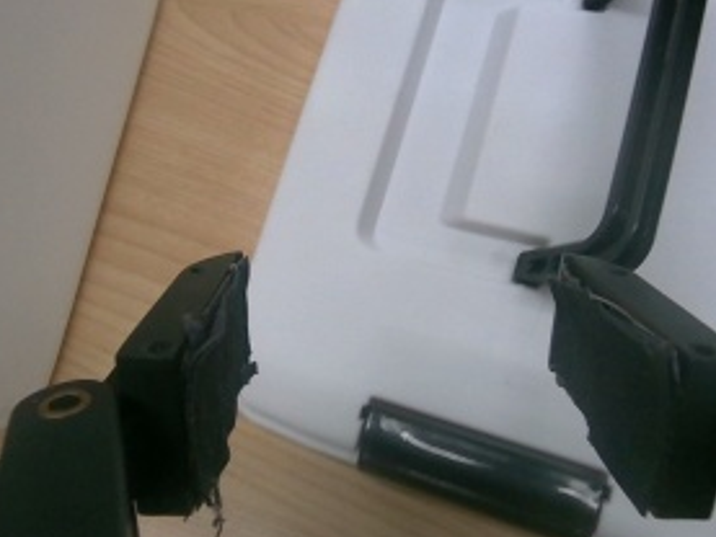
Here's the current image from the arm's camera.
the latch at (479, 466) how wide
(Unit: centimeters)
2.1
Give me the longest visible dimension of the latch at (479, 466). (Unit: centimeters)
6.9
